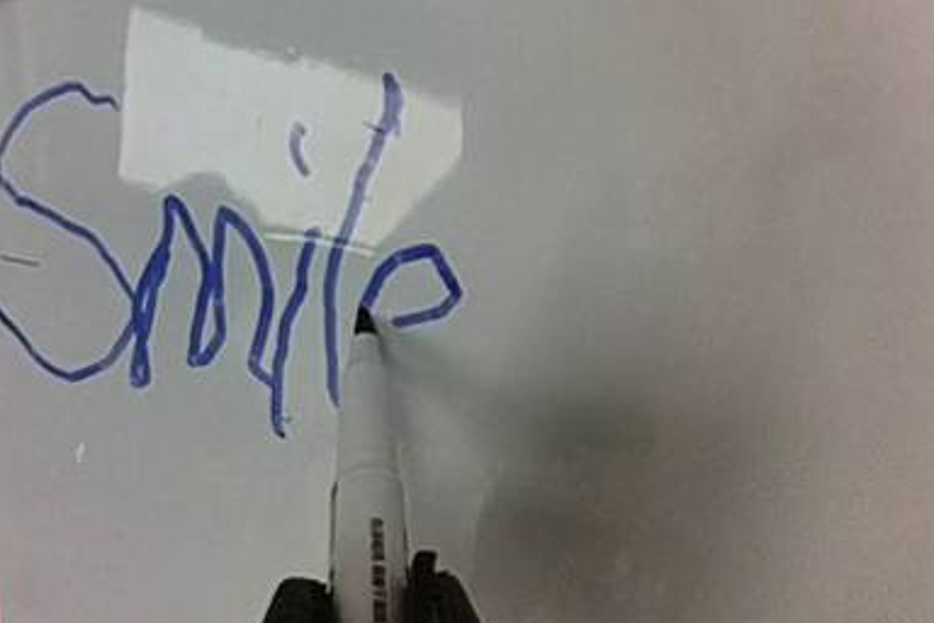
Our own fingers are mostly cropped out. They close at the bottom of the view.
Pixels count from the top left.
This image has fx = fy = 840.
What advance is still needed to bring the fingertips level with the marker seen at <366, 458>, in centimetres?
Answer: 2 centimetres
